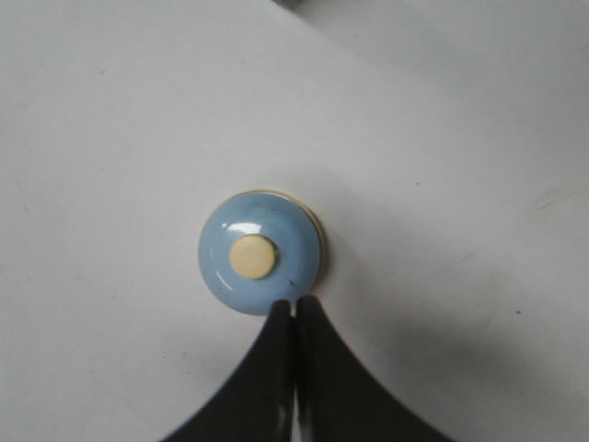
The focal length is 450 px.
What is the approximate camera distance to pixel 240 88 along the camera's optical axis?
0.796 ft

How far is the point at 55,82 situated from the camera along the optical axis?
0.248 meters

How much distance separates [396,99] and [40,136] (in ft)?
0.625

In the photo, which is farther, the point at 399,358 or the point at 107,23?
the point at 107,23

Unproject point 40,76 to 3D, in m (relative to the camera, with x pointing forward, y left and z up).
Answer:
(0.249, 0.136, 0.072)

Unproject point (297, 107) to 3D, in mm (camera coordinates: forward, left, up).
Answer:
(239, -3, 54)

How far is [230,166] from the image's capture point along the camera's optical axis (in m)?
0.240

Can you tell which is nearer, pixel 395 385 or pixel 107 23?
pixel 395 385

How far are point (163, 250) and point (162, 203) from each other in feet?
0.081

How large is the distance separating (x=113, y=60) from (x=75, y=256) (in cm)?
10.8

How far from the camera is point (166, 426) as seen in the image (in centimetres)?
23.6

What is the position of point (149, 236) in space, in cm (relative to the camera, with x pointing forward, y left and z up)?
(24.0, 7.5, -1.4)

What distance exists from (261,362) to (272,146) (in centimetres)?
16.7

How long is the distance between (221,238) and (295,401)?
0.397ft

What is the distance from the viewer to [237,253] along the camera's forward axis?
200mm

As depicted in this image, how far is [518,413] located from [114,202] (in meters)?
0.233

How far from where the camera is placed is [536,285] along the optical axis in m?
0.229

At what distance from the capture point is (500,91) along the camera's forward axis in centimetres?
23.4

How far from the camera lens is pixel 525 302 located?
0.229m

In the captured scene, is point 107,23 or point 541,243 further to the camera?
point 107,23

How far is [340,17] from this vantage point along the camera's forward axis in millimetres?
241
